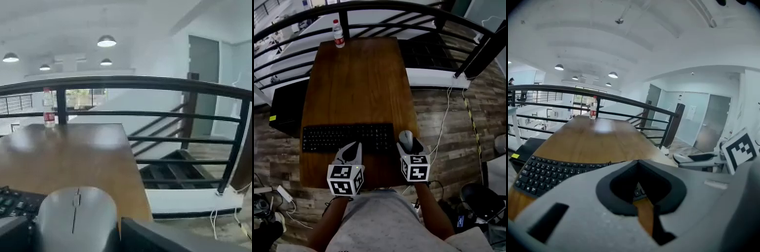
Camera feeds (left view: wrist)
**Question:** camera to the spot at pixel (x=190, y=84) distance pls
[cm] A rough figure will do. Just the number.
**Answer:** 100

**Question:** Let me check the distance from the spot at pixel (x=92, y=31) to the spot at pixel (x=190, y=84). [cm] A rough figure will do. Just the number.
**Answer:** 552

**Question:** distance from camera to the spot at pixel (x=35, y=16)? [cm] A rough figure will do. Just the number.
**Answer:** 361

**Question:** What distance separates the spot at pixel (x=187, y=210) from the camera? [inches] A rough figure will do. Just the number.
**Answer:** 45

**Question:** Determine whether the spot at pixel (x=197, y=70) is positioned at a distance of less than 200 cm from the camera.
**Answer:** No

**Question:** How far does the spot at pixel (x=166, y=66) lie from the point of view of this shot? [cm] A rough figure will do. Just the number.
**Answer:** 384

